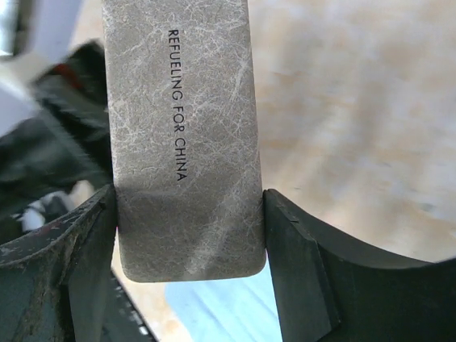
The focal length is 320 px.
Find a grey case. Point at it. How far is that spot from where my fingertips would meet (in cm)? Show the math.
Where the fingertips would meet: pixel (195, 194), depth ≈ 14.9 cm
Grey case: pixel (179, 53), depth ≈ 13.6 cm
Forward = object depth - fingertip depth = 13.6 - 14.9 = -1.3 cm
Right of the fingertips ≈ -0.7 cm
Down from the fingertips ≈ -6.2 cm
Distance = sqrt(forward^2 + right^2 + down^2) = sqrt((-1.3)^2 + (-0.7)^2 + (-6.2)^2) = 6.4 cm
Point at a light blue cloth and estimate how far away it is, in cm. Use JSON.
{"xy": [232, 310], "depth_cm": 27.9}
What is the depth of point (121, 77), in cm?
13.8
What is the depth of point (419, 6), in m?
0.204
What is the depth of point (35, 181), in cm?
22.3
